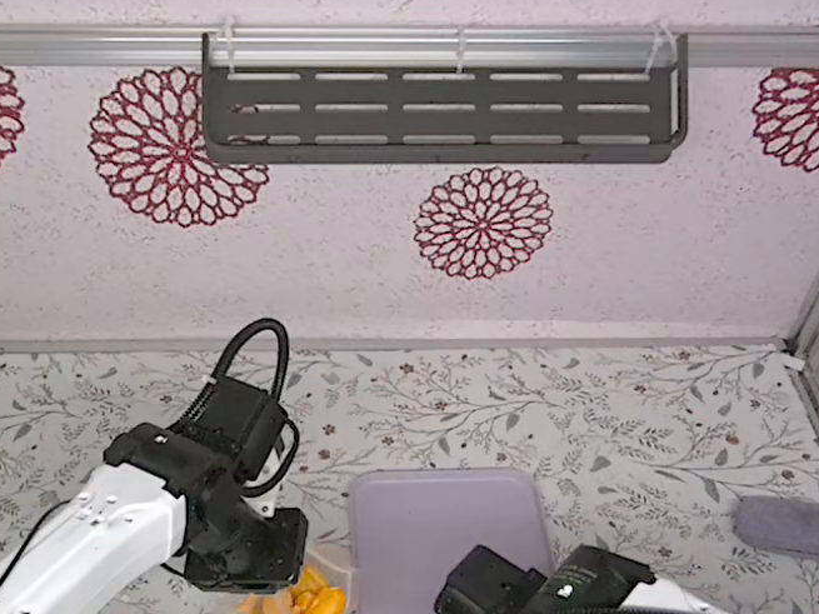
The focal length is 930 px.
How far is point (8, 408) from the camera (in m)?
1.173
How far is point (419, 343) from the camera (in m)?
1.266
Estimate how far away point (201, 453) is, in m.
0.635
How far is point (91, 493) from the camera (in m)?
0.588
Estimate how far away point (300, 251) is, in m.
1.178
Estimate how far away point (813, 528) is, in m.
1.019
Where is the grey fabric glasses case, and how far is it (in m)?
(798, 527), 1.020 m
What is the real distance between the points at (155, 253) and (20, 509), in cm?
35.6
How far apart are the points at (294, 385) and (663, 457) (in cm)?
46.5
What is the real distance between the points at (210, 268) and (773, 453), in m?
0.731
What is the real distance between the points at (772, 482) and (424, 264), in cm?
49.7
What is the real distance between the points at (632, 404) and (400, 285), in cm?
33.4
